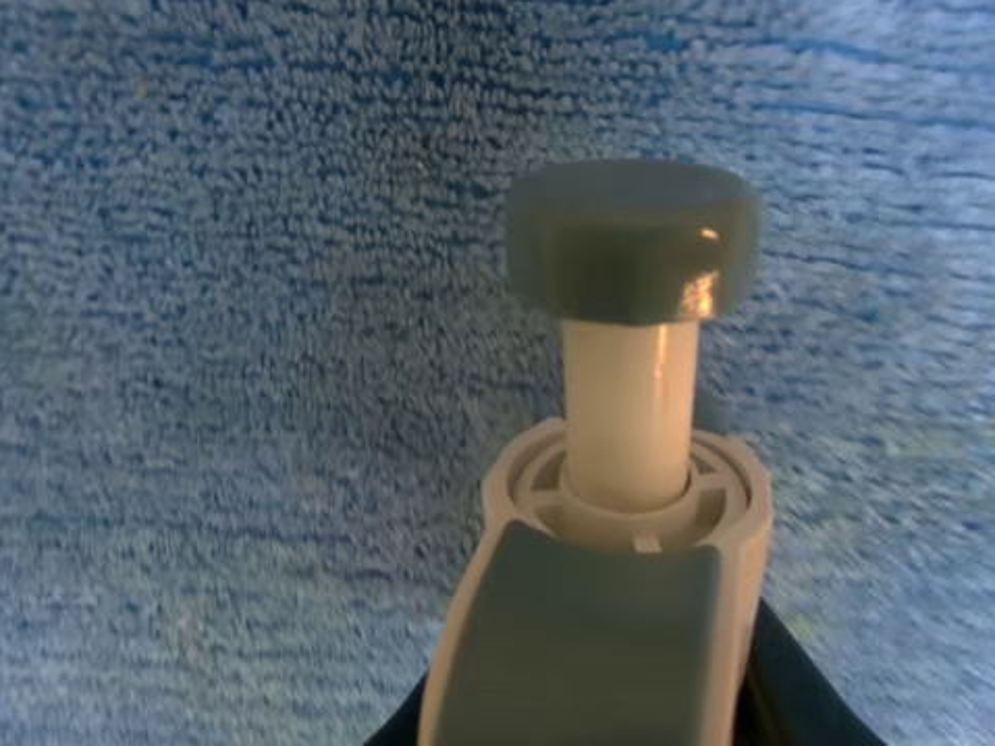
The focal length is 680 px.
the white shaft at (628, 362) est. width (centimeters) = 1.4
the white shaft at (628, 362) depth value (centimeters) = 7.3
